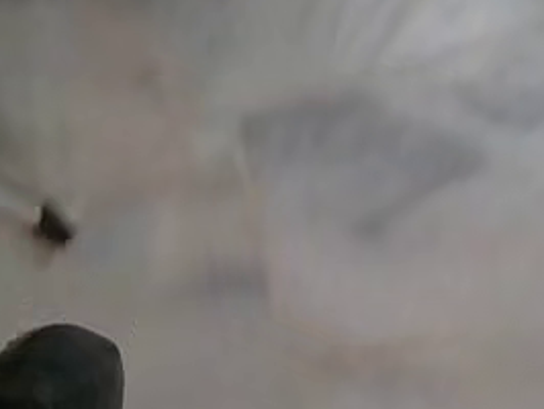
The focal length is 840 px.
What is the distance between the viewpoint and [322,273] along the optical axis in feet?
2.098

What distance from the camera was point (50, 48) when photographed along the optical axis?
2.528 ft

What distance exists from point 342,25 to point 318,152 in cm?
9.9

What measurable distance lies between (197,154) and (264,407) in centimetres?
20.9

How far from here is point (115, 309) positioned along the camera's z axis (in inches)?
26.94

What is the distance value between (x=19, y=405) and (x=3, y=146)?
2.402 ft

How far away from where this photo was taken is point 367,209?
2.084 ft

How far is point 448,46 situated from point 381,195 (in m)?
0.122

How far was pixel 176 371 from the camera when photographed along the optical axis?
26.07 inches

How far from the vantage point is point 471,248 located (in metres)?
0.611

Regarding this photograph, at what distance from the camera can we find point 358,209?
0.637 meters

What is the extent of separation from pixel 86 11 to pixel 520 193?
1.330 ft

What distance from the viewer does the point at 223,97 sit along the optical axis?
68.0cm

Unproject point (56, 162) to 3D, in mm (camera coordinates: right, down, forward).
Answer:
(-182, -34, 737)

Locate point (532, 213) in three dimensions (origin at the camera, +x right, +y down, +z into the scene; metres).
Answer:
(0.192, 0.007, 0.601)

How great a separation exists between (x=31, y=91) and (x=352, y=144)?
0.305 meters

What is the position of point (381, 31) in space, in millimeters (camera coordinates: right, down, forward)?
(85, -130, 648)

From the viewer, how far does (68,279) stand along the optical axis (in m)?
0.705
